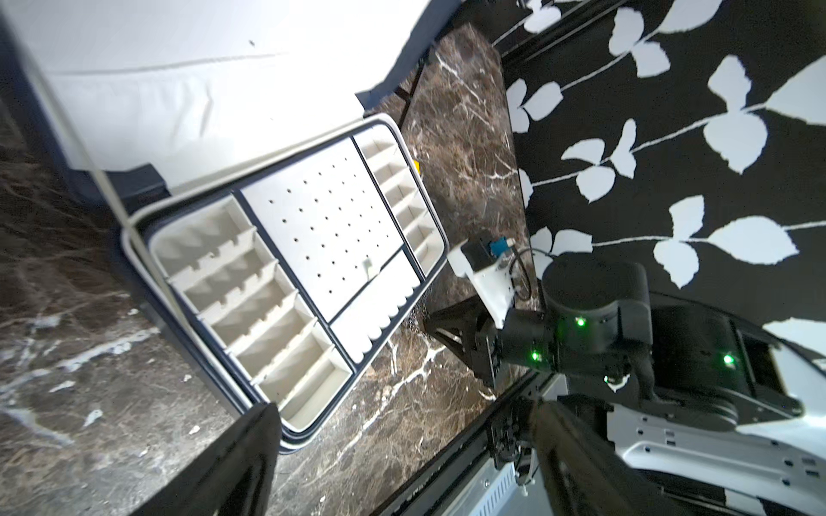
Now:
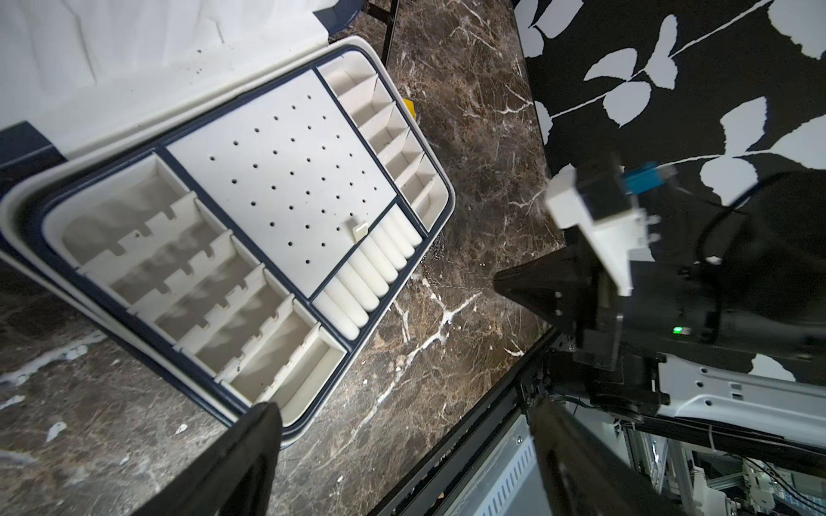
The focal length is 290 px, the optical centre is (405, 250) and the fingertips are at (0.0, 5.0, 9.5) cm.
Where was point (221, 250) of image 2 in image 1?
[267, 274]
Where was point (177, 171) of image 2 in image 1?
[245, 209]
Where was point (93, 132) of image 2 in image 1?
[191, 174]
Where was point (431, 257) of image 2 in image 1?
[424, 298]
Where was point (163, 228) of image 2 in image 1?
[228, 252]
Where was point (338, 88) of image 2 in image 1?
[367, 153]
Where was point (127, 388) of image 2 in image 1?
[156, 385]
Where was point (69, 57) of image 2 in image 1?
[192, 122]
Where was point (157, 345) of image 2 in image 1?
[212, 347]
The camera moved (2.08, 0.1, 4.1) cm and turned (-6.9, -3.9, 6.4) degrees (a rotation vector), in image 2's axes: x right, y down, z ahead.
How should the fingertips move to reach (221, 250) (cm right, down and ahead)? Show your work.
In image 1: (267, 274)
Lens distortion: small
With the camera's turn undone = (267, 274) rotated by (6.9, 3.9, -6.4) degrees = (293, 253)
Disparity in x = 293 - 221 = 72 px
Pixels from centre = 293 - 405 = -112 px
Depth = (focal length * move right - pixels from centre * move ahead) / disparity = (290 * 2.08 - (-112) * 4.1) / 72 = (603.2 - (-459.2)) / 72 = 1062.4 / 72 = 14.8 cm
Right of the camera = (x - centre x) * depth / focal length = (221 - 405) * 14.8 / 290 = -9.4 cm
Down from the camera = (y - centre y) * depth / focal length = (250 - 250) * 14.8 / 290 = 0.0 cm
From the fingertips = (right, down, depth) - fingertips = (-9.4, 0.0, 14.8) - (0.0, 5.0, 9.5) = (-9.4, -5.0, 5.3) cm
Would the fingertips close on that exact spot? no
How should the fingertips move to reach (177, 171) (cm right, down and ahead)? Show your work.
In image 1: (245, 209)
Lens distortion: small
With the camera's turn undone = (245, 209) rotated by (6.9, 3.9, -6.4) degrees = (262, 192)
Disparity in x = 262 - 177 = 85 px
Pixels from centre = 262 - 405 = -143 px
Depth = (focal length * move right - pixels from centre * move ahead) / disparity = (290 * 2.08 - (-143) * 4.1) / 85 = (603.2 - (-586.3)) / 85 = 1189.5 / 85 = 14.0 cm
Right of the camera ~ -11.1 cm
Down from the camera ~ -3.6 cm
From the fingertips = (right, down, depth) - fingertips = (-11.1, -3.6, 14.0) - (0.0, 5.0, 9.5) = (-11.1, -8.6, 4.5) cm
Would the fingertips close on that exact spot? no
